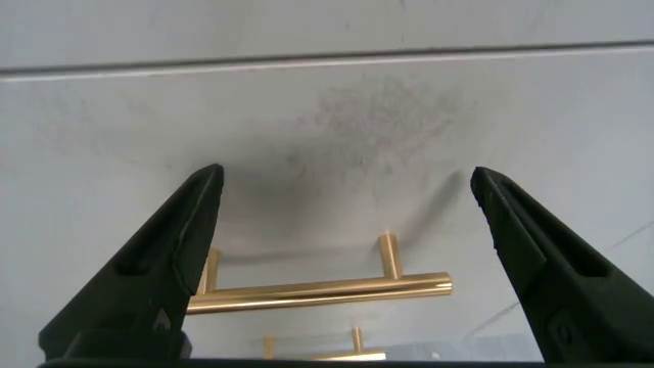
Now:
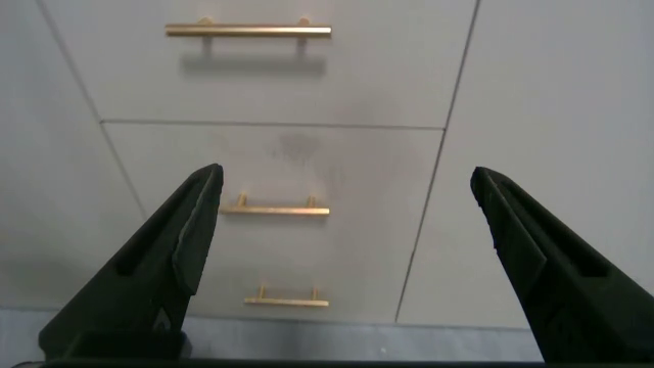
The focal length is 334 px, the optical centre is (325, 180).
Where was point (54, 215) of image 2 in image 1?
out of view
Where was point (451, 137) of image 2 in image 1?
out of view
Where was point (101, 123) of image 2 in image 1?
out of view
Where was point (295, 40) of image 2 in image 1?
out of view
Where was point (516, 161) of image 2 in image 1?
out of view
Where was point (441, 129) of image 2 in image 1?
out of view
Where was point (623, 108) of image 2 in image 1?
out of view
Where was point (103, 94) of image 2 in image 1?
out of view
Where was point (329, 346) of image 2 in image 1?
out of view
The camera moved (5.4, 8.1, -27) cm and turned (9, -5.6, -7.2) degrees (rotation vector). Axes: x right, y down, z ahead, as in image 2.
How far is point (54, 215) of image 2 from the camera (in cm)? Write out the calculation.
Match in image 1: out of view, so can't triangulate
Depth by eye ≈ 52.6 cm
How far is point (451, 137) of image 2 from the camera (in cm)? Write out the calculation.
Match in image 1: out of view, so can't triangulate
Depth by eye ≈ 40.8 cm
